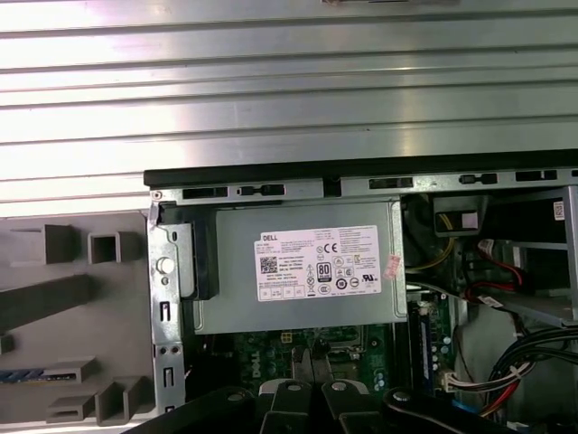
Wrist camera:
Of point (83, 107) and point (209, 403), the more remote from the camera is point (83, 107).
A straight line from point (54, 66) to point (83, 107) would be 5 centimeters long.
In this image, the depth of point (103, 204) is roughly 38 centimeters.
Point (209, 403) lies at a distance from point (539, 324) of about 34 centimeters.
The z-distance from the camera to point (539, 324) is 32 centimeters.
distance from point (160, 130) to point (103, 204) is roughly 10 centimeters
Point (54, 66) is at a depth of 38 centimeters.
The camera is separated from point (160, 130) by 38 centimeters.
